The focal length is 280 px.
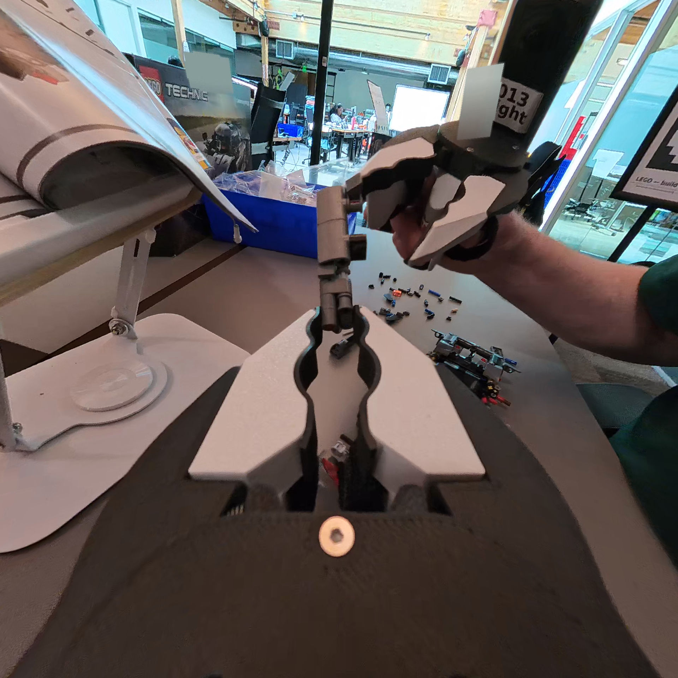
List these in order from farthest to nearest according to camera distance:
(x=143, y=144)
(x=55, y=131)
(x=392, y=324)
(x=392, y=324) → (x=143, y=144) → (x=55, y=131)

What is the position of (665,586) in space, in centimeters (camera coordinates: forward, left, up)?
(21.1, -24.2, -18.3)

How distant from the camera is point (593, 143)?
3.15 meters

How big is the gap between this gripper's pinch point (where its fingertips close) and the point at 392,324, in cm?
29.9

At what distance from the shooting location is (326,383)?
0.32m

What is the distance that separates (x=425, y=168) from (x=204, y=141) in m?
0.50

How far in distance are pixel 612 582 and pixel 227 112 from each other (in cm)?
85.0

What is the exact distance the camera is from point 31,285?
0.14 m

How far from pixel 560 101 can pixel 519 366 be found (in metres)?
5.92

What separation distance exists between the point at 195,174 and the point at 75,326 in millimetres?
285

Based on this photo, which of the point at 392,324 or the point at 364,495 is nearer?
the point at 364,495

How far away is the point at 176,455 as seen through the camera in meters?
0.07

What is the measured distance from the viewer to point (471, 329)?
458 mm

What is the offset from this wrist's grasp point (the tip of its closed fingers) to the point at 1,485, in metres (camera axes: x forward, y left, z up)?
(0.044, 0.232, -0.116)

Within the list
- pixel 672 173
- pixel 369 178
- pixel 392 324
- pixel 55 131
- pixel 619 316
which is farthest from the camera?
pixel 672 173

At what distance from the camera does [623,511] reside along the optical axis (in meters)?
0.25

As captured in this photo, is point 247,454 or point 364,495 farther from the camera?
point 364,495

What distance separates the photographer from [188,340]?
1.104ft

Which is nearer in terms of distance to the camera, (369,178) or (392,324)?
(369,178)

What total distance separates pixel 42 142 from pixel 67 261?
58 mm

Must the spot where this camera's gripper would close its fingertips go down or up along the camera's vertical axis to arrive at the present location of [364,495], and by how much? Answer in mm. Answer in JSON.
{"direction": "down", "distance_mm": 122}

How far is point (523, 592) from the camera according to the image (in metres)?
0.04

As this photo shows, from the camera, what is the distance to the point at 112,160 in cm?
16.7

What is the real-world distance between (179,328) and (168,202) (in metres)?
0.17

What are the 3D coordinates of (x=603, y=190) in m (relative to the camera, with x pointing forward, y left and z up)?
(3.486, -3.243, 1.820)

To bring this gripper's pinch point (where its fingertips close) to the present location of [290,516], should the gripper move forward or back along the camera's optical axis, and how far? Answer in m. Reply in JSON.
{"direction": "back", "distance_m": 0.100}

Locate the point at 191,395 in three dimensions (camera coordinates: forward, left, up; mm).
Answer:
(277, 144, -55)
